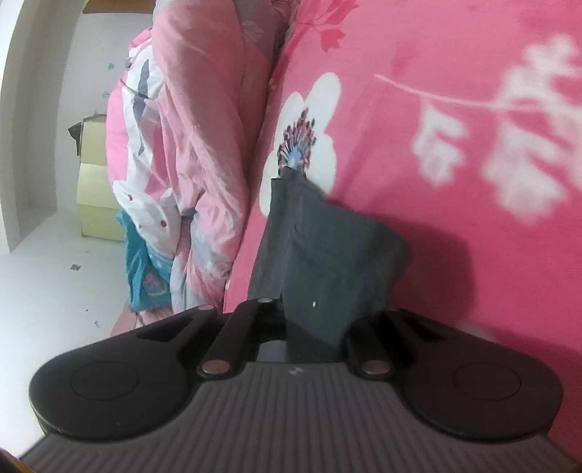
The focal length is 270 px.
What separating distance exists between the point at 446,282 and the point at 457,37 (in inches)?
4.99

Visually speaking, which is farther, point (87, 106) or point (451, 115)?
point (87, 106)

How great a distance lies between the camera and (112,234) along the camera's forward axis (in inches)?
80.48

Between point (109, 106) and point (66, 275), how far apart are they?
5.618 ft

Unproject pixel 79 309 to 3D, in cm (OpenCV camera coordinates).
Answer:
(-147.4, 56.7, 135.5)

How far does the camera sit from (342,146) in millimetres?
217

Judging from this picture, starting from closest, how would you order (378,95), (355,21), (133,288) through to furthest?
(378,95), (355,21), (133,288)

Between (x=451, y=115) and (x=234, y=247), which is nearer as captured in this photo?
(x=451, y=115)

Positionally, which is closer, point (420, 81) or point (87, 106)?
point (420, 81)

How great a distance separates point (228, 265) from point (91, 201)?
1966 millimetres

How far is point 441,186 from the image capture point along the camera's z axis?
0.114 m

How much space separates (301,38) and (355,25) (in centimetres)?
19.1

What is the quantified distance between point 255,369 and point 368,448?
0.103ft

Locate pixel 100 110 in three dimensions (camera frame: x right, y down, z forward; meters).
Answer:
(-1.805, -1.075, 1.861)

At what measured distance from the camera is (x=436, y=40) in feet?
0.376

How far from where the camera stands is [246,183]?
1.625 feet

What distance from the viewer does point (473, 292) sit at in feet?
0.295

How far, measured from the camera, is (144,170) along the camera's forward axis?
2.096ft

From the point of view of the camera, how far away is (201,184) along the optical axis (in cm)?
56.0

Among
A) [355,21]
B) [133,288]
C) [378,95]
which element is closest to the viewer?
[378,95]

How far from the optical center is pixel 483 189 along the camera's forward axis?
0.090 metres

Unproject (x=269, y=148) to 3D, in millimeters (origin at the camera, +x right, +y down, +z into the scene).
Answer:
(-44, -131, 443)

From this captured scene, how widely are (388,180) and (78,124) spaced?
241.2cm
